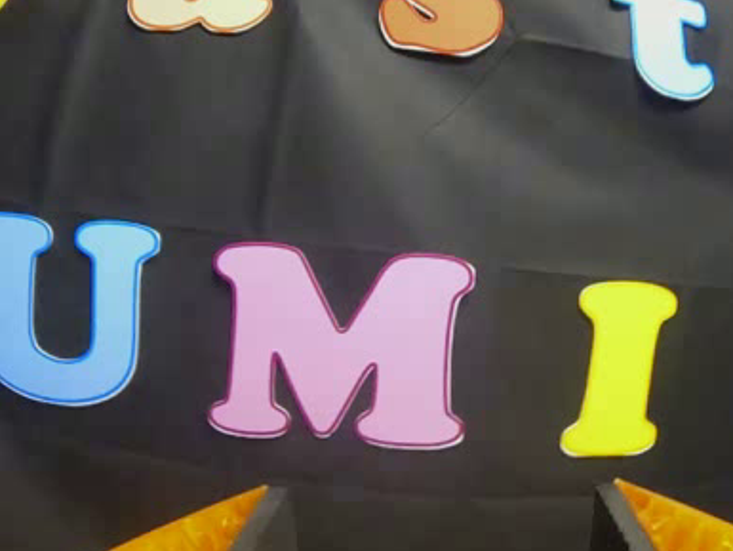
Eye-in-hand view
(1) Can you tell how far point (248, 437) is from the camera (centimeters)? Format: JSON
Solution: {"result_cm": 80.2}
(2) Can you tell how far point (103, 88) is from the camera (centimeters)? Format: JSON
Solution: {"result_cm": 82.7}
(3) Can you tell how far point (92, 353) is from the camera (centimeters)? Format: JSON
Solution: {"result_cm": 80.3}
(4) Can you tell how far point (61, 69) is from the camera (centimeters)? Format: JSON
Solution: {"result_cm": 82.5}
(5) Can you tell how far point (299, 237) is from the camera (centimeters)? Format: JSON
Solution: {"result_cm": 82.0}
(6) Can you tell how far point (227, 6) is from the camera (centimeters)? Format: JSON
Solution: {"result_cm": 83.9}
